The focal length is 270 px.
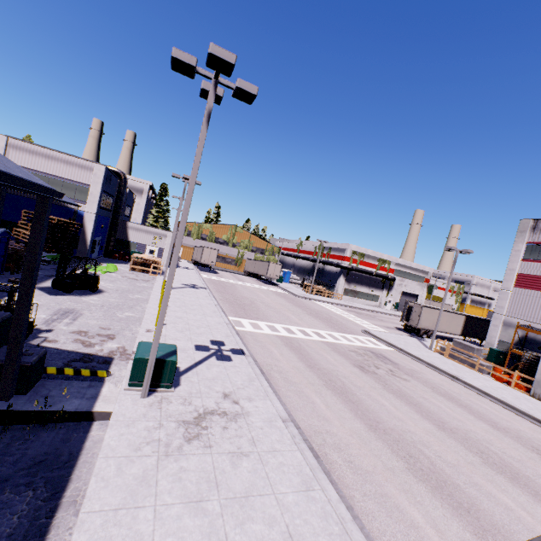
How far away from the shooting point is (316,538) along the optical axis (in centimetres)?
534

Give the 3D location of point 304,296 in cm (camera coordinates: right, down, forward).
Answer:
(543, 421, 4377)

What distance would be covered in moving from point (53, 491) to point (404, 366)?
19887 millimetres

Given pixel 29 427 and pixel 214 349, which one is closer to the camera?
pixel 29 427

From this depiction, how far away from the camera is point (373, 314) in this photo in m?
44.9

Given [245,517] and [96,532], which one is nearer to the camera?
[96,532]

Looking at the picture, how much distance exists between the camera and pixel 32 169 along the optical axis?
26191 mm

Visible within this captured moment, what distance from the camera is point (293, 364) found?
14.7 m

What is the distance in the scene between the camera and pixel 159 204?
5459 cm

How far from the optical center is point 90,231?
28.3 metres

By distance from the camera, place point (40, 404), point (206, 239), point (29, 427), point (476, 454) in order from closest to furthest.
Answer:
point (29, 427) → point (40, 404) → point (476, 454) → point (206, 239)

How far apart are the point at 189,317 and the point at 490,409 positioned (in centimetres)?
1835

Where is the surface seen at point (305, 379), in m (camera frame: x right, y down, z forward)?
(1.68, 5.28, 13.22)

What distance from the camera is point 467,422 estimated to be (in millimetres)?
12777

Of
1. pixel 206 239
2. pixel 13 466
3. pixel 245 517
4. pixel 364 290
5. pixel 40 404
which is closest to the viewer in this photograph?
pixel 245 517

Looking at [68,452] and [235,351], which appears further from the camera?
[235,351]

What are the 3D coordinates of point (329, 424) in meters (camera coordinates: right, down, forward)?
(2.15, 5.58, 9.87)

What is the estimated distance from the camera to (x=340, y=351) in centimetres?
1915

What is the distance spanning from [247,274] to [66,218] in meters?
38.1

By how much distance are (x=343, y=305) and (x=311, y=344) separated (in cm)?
2824

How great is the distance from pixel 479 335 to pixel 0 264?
49.0 m

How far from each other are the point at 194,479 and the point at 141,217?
237 ft

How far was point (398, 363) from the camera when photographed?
1976 centimetres
